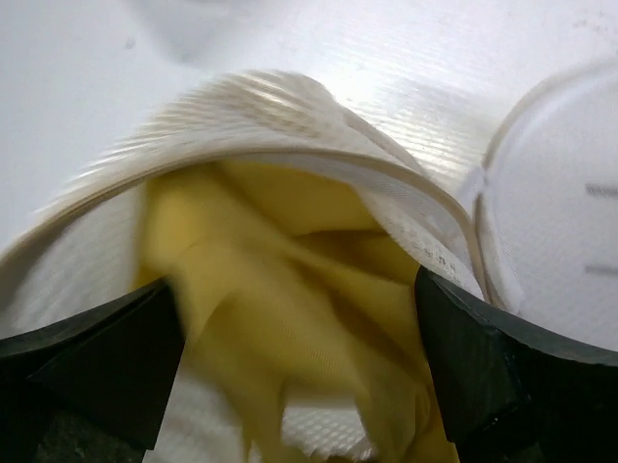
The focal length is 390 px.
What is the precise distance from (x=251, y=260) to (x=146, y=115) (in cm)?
24.5

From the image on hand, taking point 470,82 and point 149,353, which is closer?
point 149,353

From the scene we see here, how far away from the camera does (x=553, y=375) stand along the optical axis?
0.062m

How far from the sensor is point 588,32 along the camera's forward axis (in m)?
0.192

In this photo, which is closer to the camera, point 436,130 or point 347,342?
point 347,342

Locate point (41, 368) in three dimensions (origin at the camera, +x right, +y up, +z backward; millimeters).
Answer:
(-48, -25, -70)

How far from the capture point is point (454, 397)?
10.7 centimetres

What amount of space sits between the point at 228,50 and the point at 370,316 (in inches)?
9.23

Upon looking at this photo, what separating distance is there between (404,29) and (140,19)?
0.225 meters

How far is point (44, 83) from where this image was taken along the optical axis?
37.7 centimetres

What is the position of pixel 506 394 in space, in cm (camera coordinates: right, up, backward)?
(4.1, -3.4, -7.7)

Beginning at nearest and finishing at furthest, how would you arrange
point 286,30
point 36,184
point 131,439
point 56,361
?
point 56,361 < point 131,439 < point 286,30 < point 36,184

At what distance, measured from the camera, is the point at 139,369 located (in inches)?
4.20

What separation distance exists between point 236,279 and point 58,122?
34.5cm

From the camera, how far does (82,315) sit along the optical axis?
0.098 meters

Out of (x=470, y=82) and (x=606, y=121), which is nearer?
(x=606, y=121)

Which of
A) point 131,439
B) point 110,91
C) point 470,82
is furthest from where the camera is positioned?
point 110,91

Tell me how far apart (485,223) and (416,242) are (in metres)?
0.095

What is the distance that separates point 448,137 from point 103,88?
0.979ft

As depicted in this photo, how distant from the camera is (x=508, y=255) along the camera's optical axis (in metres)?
0.209

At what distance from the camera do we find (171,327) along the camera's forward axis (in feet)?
0.421

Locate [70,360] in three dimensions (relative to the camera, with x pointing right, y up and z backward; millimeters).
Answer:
(-48, -26, -78)

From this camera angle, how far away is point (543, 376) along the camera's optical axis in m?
0.065
